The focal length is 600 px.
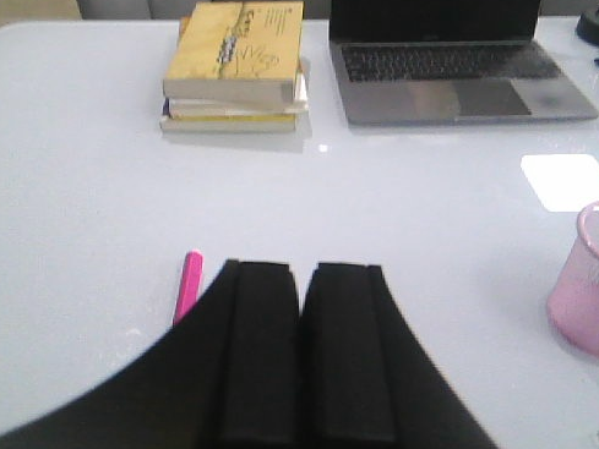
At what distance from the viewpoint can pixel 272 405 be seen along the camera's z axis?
80 mm

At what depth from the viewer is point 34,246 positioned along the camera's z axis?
0.545 meters

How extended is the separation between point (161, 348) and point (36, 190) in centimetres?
56.8

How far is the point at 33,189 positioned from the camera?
0.601 metres

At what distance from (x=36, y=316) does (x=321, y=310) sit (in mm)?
447

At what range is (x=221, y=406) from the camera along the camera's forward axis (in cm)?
7.9

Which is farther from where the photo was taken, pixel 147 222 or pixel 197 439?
pixel 147 222

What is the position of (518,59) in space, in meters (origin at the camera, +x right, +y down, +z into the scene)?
(0.299, -0.225, 0.805)

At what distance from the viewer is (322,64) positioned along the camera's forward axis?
2.636ft

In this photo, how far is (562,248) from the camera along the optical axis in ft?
1.826

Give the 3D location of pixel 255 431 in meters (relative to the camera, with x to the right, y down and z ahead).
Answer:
(-0.005, 0.025, 0.076)

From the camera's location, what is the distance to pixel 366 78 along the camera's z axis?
75.6cm

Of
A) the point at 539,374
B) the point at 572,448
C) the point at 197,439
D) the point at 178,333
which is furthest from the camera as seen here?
the point at 539,374

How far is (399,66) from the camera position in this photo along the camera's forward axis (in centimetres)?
78.2

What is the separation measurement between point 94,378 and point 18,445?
41.3cm

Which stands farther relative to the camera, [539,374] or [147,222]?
[147,222]

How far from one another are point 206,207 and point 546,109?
16.72 inches

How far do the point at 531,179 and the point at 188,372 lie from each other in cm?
60.8

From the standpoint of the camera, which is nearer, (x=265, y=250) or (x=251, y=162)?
(x=265, y=250)

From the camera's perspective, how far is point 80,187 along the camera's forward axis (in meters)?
0.604

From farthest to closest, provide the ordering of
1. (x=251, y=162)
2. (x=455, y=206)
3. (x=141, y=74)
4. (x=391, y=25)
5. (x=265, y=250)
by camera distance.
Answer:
1. (x=391, y=25)
2. (x=141, y=74)
3. (x=251, y=162)
4. (x=455, y=206)
5. (x=265, y=250)

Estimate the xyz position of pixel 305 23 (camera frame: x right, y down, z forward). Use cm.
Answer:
(0.9, -30.7, 89.8)

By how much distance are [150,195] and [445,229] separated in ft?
0.949
